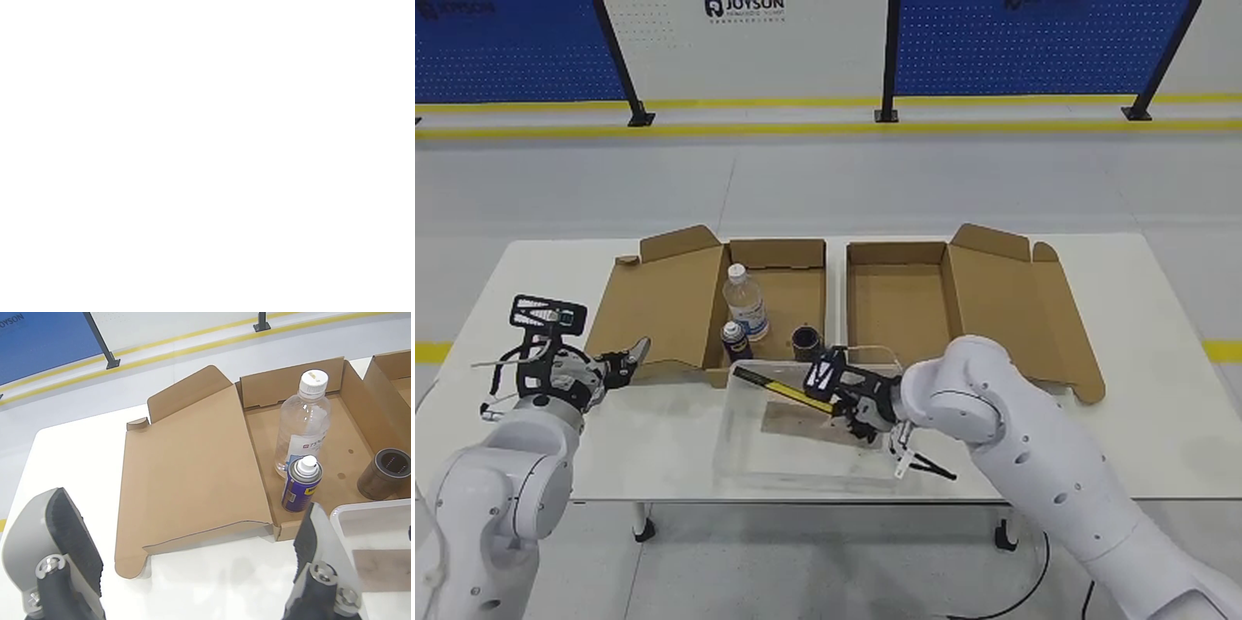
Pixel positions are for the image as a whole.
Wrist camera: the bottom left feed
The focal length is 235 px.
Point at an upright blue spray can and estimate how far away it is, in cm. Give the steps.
Pixel: (301, 484)
Endpoints: (286, 481), (316, 487)
Apparent span = √((316 - 286)² + (487 - 481)²) = 31 px
True span ≈ 4.0 cm
Depth = focal length × true span / apparent span = 235 × 4.0 / 31 = 30.3 cm
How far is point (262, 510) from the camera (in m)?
0.33
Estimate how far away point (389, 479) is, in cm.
31.1
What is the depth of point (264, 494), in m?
0.34
